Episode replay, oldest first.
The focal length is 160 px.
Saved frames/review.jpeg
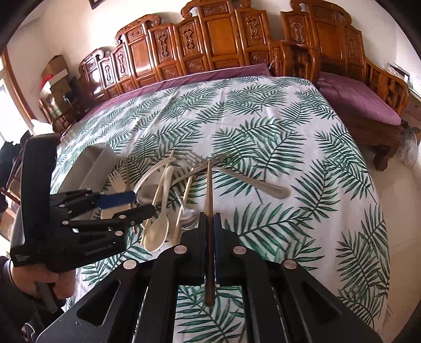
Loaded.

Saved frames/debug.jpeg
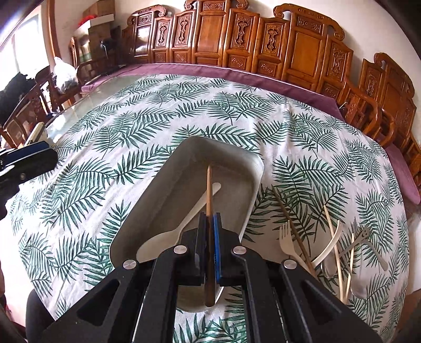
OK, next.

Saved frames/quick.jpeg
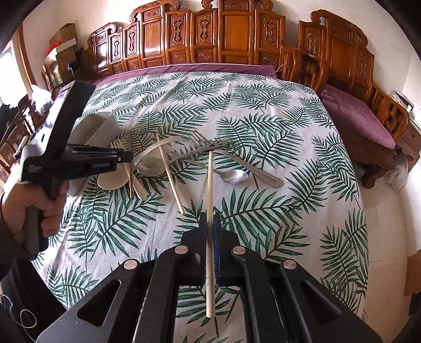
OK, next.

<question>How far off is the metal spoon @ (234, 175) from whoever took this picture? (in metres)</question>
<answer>0.247m.</answer>
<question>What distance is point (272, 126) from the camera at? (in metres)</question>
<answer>0.316m.</answer>
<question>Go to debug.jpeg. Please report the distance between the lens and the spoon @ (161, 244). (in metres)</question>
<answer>0.181m.</answer>
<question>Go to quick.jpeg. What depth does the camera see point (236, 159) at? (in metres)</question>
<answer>0.255m.</answer>
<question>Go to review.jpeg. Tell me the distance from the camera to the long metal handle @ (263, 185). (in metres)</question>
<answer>0.224m.</answer>
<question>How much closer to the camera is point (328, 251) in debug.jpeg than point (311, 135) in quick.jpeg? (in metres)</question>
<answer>0.140m.</answer>
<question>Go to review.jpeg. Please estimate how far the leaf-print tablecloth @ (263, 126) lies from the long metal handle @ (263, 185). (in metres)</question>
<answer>0.145m.</answer>
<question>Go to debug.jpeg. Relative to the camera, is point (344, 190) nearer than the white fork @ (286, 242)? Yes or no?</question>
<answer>No.</answer>
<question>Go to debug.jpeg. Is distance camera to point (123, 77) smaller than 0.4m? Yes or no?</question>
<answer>No.</answer>
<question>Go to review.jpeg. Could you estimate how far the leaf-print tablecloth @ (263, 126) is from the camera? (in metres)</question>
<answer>0.306m.</answer>
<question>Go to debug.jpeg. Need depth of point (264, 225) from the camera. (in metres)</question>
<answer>0.210m.</answer>
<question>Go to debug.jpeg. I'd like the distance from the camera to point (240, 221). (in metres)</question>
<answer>0.213m.</answer>
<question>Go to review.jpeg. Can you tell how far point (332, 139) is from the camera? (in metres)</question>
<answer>0.247m.</answer>
